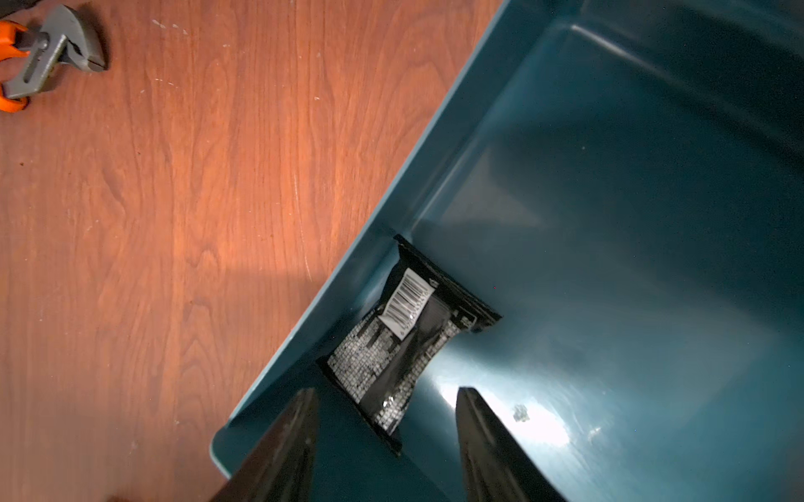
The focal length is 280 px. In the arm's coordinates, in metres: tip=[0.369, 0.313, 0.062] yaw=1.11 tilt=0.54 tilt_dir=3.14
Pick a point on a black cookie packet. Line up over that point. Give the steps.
Black cookie packet: pixel (425, 307)
Spot straight below the gripper: (407, 379)
Error right in the picture: about 0.007 m
Error up in the picture: about 0.028 m
Picture right, in the arm's axes = (cos(yaw), sin(yaw)) = (cos(1.11), sin(1.11)) = (0.445, 0.896)
Picture up, in the arm's axes = (-sin(yaw), cos(yaw)) = (-0.896, 0.445)
Move = error right * picture right + error up * picture up = 0.007 * (0.445, 0.896) + 0.028 * (-0.896, 0.445) = (-0.022, 0.019) m
New position = tip + move = (0.369, 0.313) + (-0.022, 0.019) = (0.347, 0.332) m
Length of the move = sqrt((-0.022)^2 + 0.019^2) = 0.029 m
Lined up before the move (within 0.02 m)? 0.029 >= 0.02, so no
